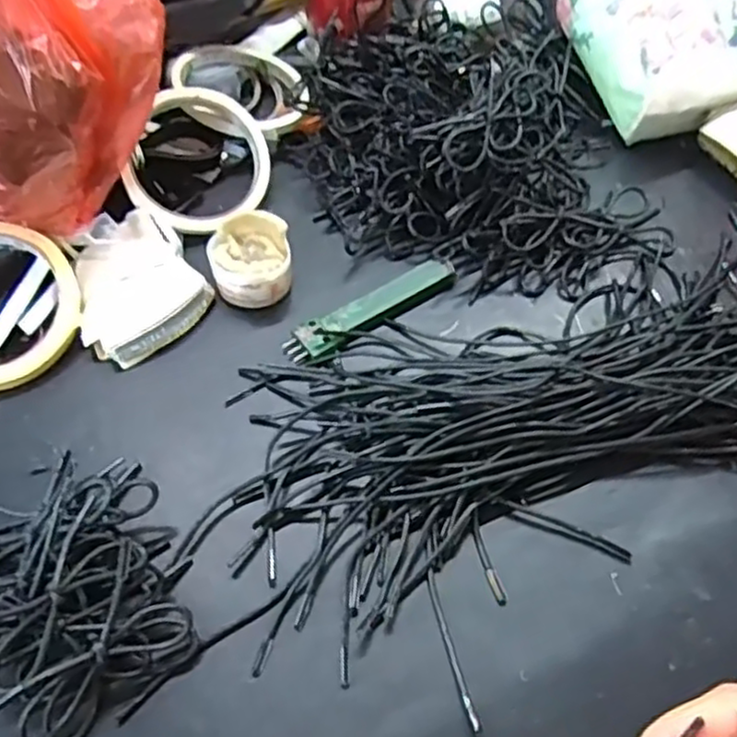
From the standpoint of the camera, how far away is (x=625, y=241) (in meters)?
0.448

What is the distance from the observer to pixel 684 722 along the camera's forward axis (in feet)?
0.716

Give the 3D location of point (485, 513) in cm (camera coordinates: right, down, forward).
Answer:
(5.6, 7.0, 34.7)

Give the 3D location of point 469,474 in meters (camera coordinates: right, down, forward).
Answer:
(0.048, 0.051, 0.344)

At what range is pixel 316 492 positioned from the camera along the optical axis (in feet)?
1.148

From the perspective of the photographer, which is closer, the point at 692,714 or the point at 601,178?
the point at 692,714

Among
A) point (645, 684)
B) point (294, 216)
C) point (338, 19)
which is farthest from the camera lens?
point (338, 19)

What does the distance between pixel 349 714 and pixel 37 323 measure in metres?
0.257

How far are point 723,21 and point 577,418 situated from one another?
0.958 ft

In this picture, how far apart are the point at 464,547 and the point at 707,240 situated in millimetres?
257

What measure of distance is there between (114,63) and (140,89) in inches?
0.73

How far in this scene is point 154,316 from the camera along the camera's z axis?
0.398 meters

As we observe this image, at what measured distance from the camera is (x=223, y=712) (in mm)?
293

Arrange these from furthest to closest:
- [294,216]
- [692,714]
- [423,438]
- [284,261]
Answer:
[294,216] → [284,261] → [423,438] → [692,714]

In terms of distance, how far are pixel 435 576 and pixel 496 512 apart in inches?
1.75

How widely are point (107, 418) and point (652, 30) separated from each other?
417 mm

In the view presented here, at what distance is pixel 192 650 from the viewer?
30.2 cm

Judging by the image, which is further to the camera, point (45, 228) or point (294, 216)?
point (294, 216)

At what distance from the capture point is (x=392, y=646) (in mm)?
310

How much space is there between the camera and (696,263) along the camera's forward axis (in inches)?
17.17

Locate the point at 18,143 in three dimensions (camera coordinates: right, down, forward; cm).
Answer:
(-17.5, -11.3, 36.3)

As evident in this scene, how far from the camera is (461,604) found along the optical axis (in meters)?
0.320

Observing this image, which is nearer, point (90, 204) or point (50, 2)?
point (50, 2)
